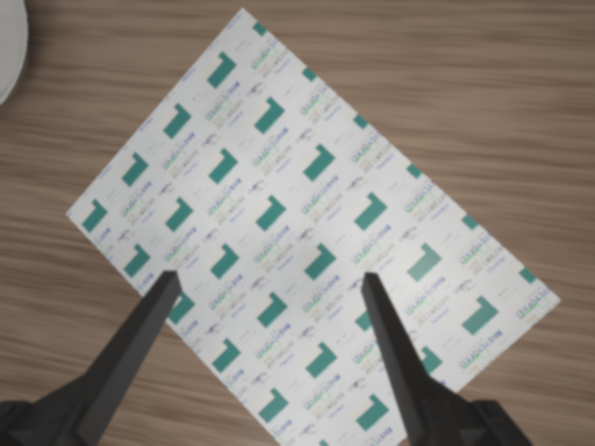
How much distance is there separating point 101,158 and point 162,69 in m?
0.084

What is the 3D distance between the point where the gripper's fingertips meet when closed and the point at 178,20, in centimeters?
20.7

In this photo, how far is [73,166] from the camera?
0.192 m

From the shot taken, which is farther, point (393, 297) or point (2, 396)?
point (2, 396)

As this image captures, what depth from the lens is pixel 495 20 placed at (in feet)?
0.520

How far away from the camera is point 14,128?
198 millimetres

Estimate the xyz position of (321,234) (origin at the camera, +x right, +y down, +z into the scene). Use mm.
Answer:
(17, 8, 172)

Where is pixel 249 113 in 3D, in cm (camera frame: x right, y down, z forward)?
(-3.5, -8.0, 17.6)

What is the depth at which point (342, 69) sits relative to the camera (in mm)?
169

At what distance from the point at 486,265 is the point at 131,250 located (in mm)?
257

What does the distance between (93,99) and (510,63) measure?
30.2cm

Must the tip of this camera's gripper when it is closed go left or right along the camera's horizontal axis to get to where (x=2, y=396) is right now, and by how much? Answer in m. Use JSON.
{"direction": "left", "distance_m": 0.234}

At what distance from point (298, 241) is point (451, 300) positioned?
4.40 inches

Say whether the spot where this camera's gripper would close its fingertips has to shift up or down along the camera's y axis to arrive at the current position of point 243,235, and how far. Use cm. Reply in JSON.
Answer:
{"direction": "up", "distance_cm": 2.0}

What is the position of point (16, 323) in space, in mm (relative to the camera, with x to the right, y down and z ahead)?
(-233, 83, 200)

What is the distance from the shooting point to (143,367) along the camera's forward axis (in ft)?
0.618

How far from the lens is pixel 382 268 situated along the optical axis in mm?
168

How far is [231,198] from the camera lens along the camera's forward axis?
0.586ft

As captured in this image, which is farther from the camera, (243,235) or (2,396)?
(2,396)

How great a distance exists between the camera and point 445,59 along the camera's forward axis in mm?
162

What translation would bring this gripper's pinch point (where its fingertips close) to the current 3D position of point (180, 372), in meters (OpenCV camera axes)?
(-0.077, 0.086, 0.067)

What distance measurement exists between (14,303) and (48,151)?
0.129 m

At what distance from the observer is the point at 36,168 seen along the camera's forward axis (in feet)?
0.643

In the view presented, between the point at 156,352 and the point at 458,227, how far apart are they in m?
0.240
